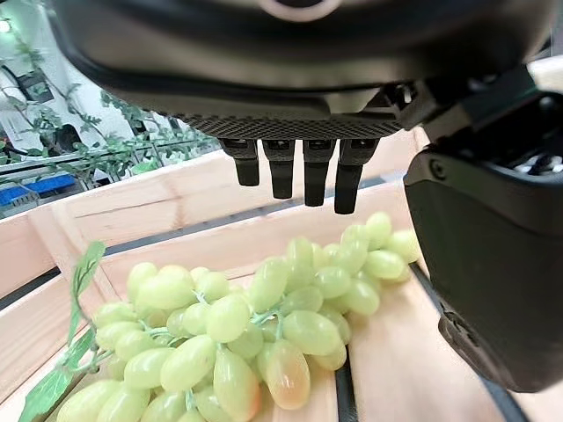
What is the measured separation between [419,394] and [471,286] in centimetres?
9.4

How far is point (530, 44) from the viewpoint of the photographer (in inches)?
1.73

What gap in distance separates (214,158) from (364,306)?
198 millimetres

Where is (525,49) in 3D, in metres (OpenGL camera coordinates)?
(0.039, 0.029, -0.045)

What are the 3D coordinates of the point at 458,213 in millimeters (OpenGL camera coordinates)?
(37, 2, -60)

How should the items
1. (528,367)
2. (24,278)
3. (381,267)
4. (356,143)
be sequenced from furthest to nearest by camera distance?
(24,278) → (381,267) → (356,143) → (528,367)

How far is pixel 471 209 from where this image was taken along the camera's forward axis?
2.23 inches

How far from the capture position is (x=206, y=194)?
281 millimetres

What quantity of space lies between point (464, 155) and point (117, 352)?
20.2 cm

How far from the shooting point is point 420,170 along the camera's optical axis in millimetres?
65

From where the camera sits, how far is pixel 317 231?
0.282m

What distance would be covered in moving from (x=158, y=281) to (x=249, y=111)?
0.161m

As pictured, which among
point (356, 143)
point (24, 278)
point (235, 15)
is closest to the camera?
point (235, 15)

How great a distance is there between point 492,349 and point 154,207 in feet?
0.995

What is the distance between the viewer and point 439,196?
62 millimetres

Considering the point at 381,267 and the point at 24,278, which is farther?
the point at 24,278

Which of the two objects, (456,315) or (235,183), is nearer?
(456,315)

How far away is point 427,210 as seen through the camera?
6.8 centimetres

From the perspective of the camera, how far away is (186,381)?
5.01 inches

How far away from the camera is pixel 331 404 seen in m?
0.136

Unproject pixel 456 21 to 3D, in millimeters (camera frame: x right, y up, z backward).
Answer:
(25, 30, -41)

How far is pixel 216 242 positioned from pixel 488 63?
28.0 cm

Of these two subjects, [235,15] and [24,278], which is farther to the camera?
[24,278]
